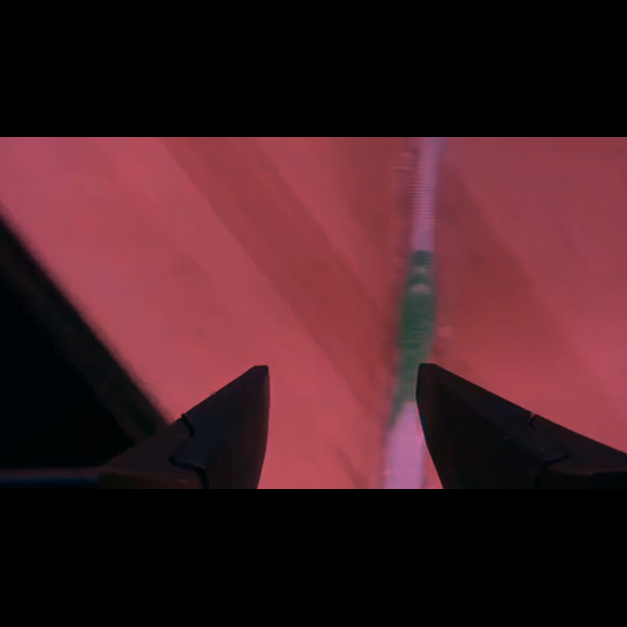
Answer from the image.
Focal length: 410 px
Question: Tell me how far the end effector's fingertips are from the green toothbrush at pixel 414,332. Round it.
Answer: Estimated at 4 cm.

